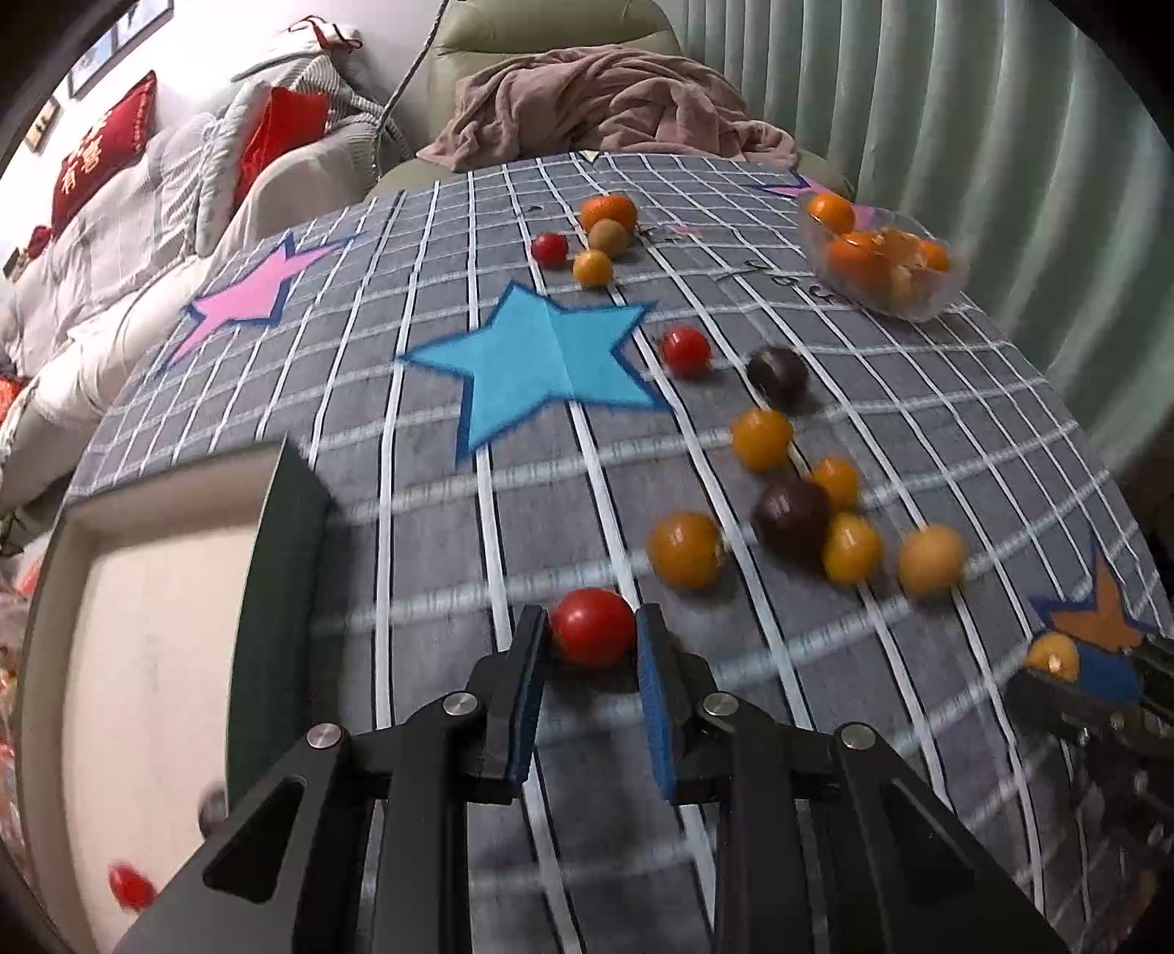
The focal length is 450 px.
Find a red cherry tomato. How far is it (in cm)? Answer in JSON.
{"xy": [593, 624], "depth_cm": 11.2}
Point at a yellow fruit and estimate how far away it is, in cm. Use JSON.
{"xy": [593, 266], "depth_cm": 22.3}
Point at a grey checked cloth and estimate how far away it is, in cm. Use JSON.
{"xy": [955, 432], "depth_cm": 17.1}
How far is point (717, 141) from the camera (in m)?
0.634
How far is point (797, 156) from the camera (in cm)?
63.6
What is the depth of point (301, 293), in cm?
27.0
